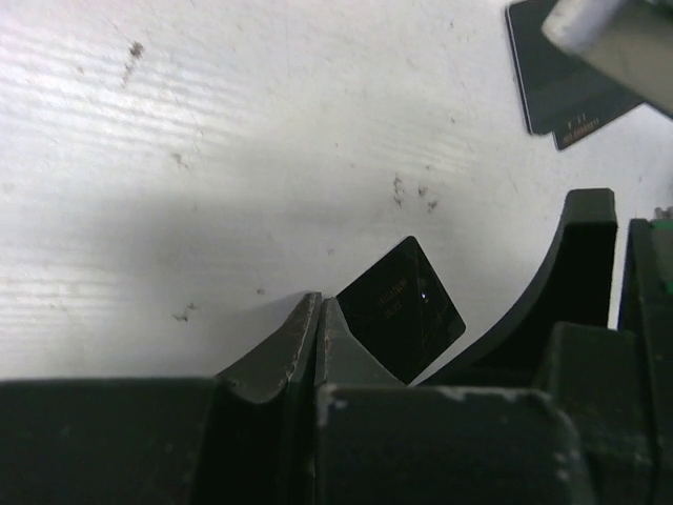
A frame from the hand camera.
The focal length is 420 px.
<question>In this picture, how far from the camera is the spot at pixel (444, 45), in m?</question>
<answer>About 0.156 meters.</answer>
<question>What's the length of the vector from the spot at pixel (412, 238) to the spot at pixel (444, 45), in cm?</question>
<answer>About 7.4 centimeters.</answer>
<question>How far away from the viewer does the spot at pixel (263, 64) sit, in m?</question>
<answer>It's about 0.132 meters away.</answer>
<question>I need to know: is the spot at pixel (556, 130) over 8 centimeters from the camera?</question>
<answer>yes</answer>
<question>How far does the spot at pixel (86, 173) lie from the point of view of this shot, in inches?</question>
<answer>4.7 inches or so.</answer>
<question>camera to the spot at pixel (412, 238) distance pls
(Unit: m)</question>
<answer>Close to 0.165 meters.</answer>
